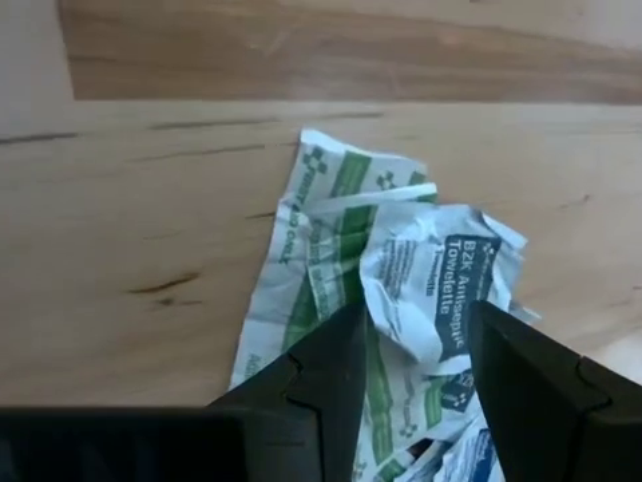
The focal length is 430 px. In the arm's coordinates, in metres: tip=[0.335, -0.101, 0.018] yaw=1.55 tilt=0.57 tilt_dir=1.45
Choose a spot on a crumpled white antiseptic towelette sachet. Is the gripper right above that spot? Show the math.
Crumpled white antiseptic towelette sachet: at (439, 284)
Spot straight below the gripper: (404, 311)
Gap right in the image: about 0.012 m
Gap up in the image: about 0.004 m
Image right, in the arm's axes = (cos(yaw), sin(yaw)) = (cos(1.55), sin(1.55)) = (0.021, 1.000)
Image up, in the arm's axes = (-sin(yaw), cos(yaw)) = (-1.000, 0.021)
Move = gap right * image right + gap up * image up = 0.012 * (0.021, 1.000) + 0.004 * (-1.000, 0.021) = (-0.004, 0.012) m
Goal = tip + move = (0.335, -0.101) + (-0.004, 0.012) = (0.331, -0.089) m
Distance to move = sqrt((-0.004)^2 + 0.012^2) = 0.013 m
Lined up (within 0.02 m)? 0.013 < 0.02, so yes
